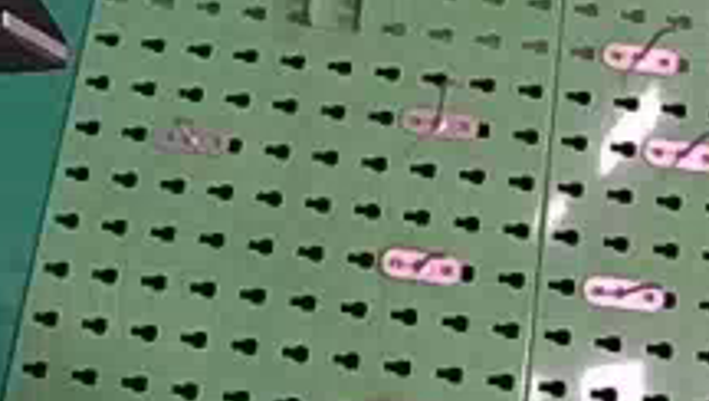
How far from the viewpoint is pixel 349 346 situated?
68.0 centimetres

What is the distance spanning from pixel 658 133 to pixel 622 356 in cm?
23.3

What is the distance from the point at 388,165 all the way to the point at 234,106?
0.566 feet

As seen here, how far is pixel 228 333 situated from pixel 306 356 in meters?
0.08

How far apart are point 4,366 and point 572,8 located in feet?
2.23

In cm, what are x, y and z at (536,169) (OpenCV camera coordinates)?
(18.6, -3.1, 72.0)

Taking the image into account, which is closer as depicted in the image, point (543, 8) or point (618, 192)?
point (618, 192)

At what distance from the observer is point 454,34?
761 millimetres

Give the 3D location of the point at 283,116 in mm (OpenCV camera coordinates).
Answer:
(-72, -85, 744)

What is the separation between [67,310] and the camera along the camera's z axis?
70.0cm

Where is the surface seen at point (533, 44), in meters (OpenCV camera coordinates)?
(0.189, -0.163, 0.757)

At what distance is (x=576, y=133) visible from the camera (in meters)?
0.73

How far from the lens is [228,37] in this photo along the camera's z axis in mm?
771

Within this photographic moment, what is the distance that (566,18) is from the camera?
2.500 ft

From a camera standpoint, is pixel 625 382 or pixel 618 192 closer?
pixel 625 382

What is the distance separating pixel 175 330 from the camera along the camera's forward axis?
69.1cm

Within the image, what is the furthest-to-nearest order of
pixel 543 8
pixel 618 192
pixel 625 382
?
pixel 543 8
pixel 618 192
pixel 625 382

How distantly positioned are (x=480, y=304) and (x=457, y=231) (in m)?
0.07

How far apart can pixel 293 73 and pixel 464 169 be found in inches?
8.04

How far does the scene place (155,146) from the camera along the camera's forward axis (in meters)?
0.74

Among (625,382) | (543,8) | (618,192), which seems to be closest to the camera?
(625,382)

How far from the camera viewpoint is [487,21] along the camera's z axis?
76.3 cm

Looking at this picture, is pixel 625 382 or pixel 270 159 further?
pixel 270 159
